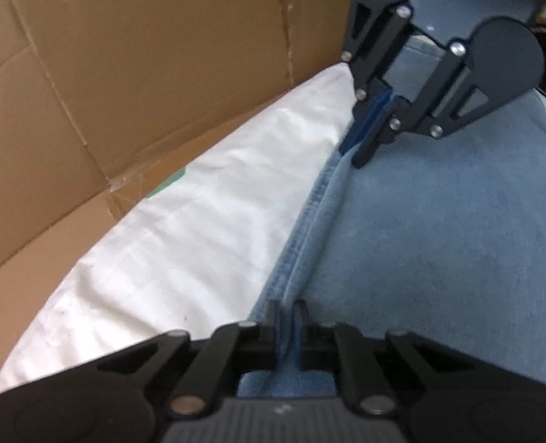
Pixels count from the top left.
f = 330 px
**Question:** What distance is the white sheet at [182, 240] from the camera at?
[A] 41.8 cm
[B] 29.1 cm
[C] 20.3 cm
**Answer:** [C]

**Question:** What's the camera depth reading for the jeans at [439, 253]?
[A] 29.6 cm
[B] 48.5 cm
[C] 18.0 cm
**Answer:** [C]

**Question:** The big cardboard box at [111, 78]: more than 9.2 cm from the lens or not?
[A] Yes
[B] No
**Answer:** [A]

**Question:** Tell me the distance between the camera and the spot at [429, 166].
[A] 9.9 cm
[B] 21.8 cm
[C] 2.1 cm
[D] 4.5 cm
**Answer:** [B]

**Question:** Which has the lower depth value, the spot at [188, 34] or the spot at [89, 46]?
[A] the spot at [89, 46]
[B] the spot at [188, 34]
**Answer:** [A]

